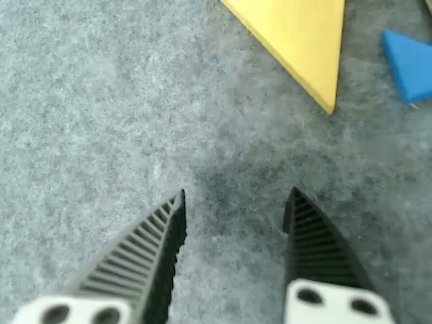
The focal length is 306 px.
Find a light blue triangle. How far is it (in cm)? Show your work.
Position in the image: (408, 64)
Opposite edges: (404, 36), (420, 99)
Size in the image = sqrt((420 - 404)**2 + (99 - 36)**2) = 65 px
Actual size ~ 2.6 cm
Distance from the camera = focal length * actual size / size in the image = 306 * 2.6 / 65 = 12.2 cm
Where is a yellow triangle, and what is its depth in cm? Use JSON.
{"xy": [297, 33], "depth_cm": 13.1}
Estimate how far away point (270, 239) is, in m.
0.128
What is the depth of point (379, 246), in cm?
12.0
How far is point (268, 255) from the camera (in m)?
0.128
